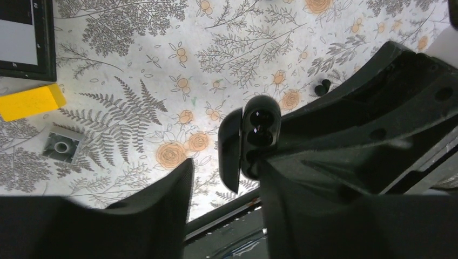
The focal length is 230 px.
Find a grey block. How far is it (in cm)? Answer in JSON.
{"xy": [64, 141], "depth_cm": 25.4}
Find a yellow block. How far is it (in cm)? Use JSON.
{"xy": [29, 102], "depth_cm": 23.1}
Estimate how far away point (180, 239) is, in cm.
10.4
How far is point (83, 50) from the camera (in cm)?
25.1
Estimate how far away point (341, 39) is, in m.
0.333
